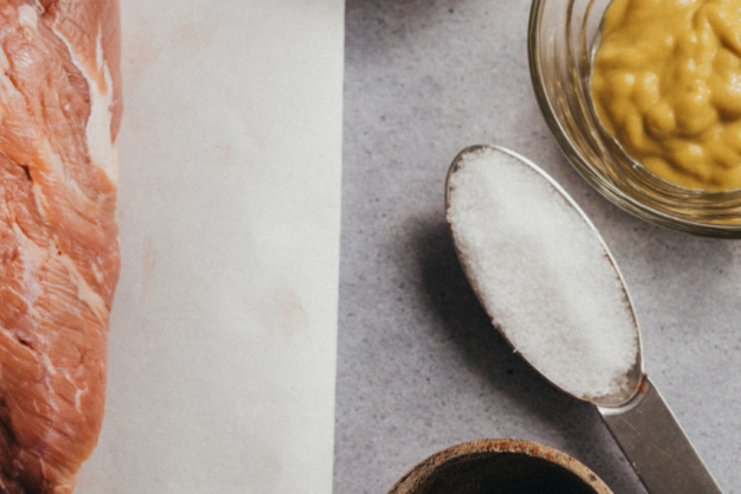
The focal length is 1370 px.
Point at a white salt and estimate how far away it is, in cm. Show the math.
Pixel: (542, 274)
Edges: (465, 152), (629, 394)
Apparent size = sqrt((629 - 465)^2 + (394 - 152)^2) = 292 px
Physical size: about 6.2 cm
Depth = focal length * physical size / apparent size = 1370 * 6.2 / 292 = 29.1 cm
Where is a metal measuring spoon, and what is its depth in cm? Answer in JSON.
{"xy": [620, 395], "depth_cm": 28.9}
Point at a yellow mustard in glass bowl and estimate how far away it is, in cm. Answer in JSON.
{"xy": [716, 71], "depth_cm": 27.6}
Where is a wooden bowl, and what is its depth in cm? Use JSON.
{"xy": [524, 489], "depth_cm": 28.0}
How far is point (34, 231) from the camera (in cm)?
26.6
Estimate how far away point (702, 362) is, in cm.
29.8
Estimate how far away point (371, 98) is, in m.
0.30
